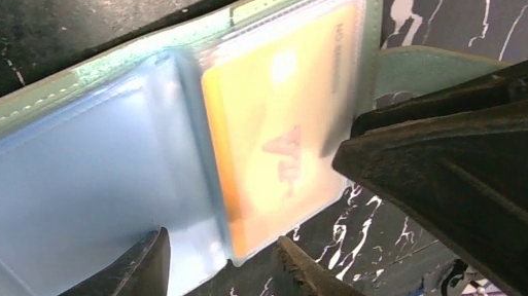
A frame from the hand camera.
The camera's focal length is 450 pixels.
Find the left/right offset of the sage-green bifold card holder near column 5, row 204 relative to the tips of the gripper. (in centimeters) 5.1 centimeters to the left
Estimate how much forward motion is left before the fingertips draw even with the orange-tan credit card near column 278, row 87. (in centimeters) 2.5 centimeters
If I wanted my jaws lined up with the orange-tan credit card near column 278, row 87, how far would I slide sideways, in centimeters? 1.9 centimeters to the right
